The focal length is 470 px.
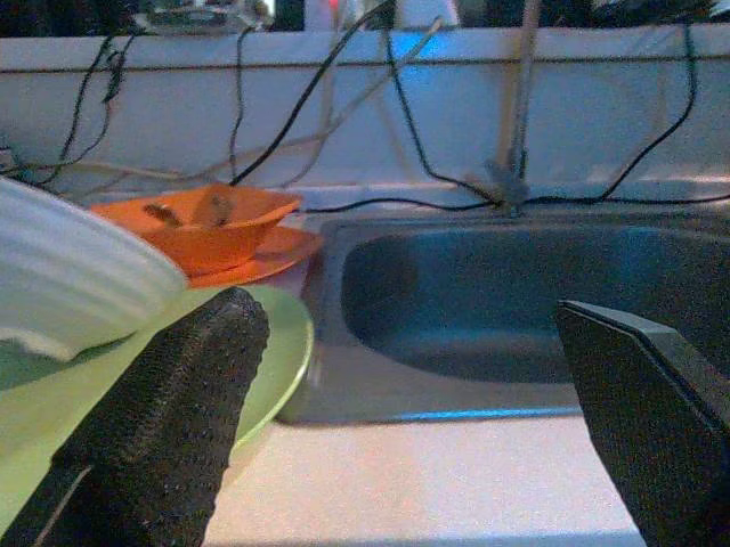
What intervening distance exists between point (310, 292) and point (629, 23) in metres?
0.538

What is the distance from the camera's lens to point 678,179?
0.664 m

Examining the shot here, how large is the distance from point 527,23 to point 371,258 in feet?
1.101

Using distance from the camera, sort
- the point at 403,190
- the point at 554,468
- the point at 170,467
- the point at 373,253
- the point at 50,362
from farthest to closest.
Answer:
the point at 403,190 → the point at 373,253 → the point at 50,362 → the point at 554,468 → the point at 170,467

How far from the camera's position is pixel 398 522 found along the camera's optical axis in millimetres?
185

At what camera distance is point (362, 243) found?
1.806ft

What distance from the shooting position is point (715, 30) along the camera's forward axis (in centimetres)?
57.4

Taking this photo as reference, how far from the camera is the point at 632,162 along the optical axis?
25.77 inches

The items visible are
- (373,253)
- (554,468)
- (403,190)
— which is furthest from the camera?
(403,190)

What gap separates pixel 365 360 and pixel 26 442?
182 millimetres

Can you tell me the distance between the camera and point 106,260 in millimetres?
242

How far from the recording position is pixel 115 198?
2.126ft

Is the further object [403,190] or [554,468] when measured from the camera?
[403,190]

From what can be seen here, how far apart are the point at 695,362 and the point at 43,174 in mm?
775

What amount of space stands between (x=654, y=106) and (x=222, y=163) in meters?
0.599

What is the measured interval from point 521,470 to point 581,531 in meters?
0.034

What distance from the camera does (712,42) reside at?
58.0 centimetres

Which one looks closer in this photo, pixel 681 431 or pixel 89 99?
pixel 681 431

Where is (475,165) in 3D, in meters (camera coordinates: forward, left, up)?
(0.644, -0.153, 0.153)

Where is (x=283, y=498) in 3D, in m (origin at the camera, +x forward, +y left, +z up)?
(0.196, 0.035, -0.096)

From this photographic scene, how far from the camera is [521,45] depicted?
55.5 cm

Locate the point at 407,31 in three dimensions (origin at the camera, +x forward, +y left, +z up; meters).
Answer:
(0.560, -0.051, 0.300)

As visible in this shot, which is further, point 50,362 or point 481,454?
point 50,362
